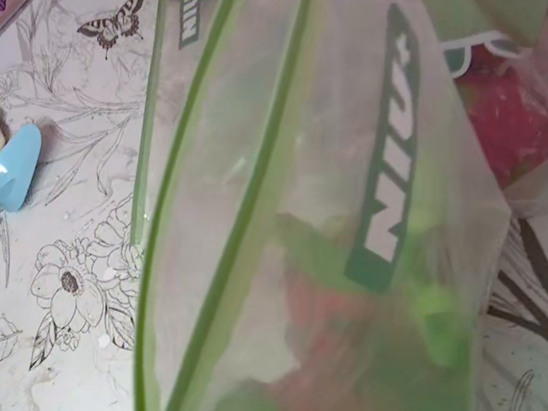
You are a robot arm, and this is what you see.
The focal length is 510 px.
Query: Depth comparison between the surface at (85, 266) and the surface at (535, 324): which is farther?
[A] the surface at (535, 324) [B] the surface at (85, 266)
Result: B
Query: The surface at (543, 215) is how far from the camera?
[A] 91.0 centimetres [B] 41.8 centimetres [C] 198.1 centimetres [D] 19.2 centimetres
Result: B
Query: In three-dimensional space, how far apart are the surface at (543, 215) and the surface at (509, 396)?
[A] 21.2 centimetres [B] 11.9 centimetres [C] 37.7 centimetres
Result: B
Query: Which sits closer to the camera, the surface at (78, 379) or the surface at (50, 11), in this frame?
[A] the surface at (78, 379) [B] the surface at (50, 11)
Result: A
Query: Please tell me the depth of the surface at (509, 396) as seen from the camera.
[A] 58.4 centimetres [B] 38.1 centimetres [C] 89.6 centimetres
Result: B
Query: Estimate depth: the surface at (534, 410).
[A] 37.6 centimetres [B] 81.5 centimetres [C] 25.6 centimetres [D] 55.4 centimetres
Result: A
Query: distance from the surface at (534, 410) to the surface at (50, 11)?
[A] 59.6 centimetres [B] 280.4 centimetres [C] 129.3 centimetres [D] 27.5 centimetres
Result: A
